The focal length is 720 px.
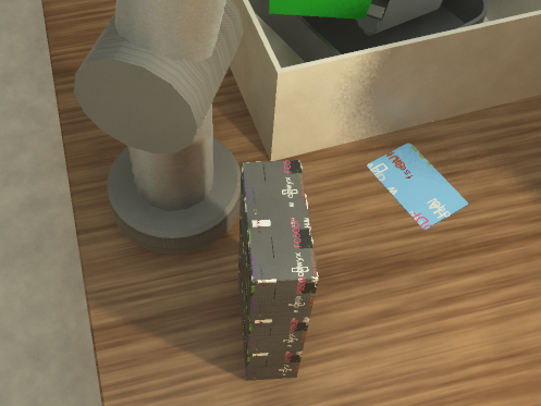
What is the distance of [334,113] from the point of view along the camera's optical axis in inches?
26.10

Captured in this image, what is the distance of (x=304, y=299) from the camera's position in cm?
45.7

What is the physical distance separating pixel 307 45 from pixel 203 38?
303mm

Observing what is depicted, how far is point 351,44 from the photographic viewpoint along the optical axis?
30.59 inches

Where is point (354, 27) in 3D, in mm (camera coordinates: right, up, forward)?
(91, 192, 791)

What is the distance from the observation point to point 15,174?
1.608m

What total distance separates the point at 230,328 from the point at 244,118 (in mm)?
227

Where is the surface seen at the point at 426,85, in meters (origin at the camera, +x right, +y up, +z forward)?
(0.144, 0.109, 0.675)

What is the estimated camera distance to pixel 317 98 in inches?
25.04

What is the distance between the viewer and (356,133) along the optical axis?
2.298 ft

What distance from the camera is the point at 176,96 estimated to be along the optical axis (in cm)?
46.2

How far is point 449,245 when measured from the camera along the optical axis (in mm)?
648

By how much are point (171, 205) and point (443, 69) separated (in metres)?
0.277

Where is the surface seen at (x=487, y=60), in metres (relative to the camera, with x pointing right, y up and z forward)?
(0.200, 0.132, 0.675)

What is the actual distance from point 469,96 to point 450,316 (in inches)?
9.02

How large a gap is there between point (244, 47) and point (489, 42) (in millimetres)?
222

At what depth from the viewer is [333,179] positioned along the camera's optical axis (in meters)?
0.683
